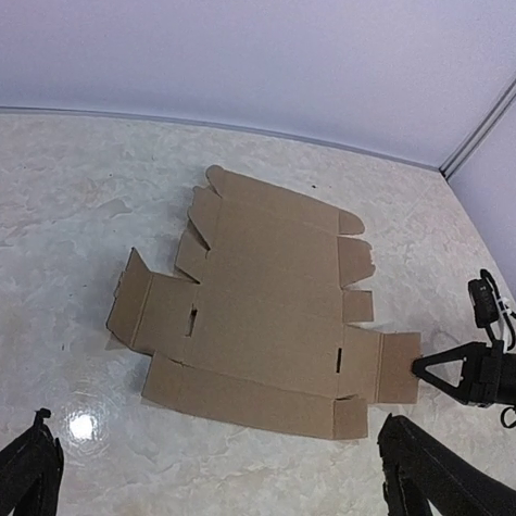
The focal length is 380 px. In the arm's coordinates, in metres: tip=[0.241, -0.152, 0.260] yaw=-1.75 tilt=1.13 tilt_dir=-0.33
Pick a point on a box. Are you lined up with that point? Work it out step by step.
Box: pixel (250, 337)
Going straight down, the gripper lands at: (127, 485)
Gap right in the picture ≈ 0.120 m
Gap up in the picture ≈ 0.162 m
Picture right, in the arm's axes = (cos(yaw), sin(yaw)) = (cos(-1.75), sin(-1.75)) = (-0.178, -0.984)
Picture up, in the arm's axes = (-sin(yaw), cos(yaw)) = (0.984, -0.178)
Move = gap right × picture right + gap up × picture up = 0.120 × (-0.178, -0.984) + 0.162 × (0.984, -0.178) = (0.138, -0.147) m
Target = tip + move = (0.241, -0.152) + (0.138, -0.147) = (0.379, -0.299) m
Length of the move = √(0.138² + (-0.147)²) = 0.202 m
Lined up (within 0.02 m)? 0.202 ≥ 0.02, so no
